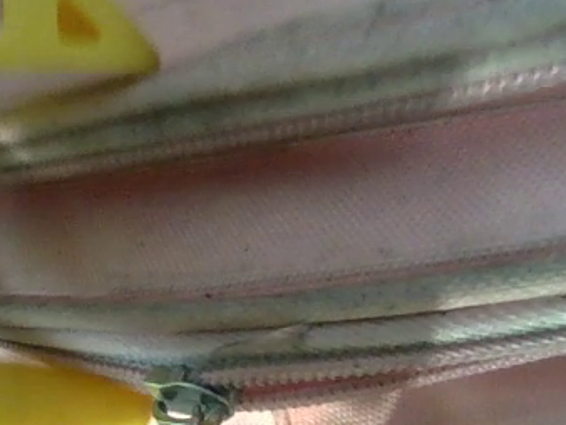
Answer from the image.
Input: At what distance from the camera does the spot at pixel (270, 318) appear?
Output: ~3.1 inches
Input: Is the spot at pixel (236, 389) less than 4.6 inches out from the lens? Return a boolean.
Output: true
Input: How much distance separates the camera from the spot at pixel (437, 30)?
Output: ~2.9 inches
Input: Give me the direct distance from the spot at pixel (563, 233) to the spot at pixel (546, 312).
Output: ~0.3 inches
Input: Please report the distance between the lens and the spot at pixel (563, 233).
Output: ~2.9 inches
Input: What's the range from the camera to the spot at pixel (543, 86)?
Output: ~2.9 inches
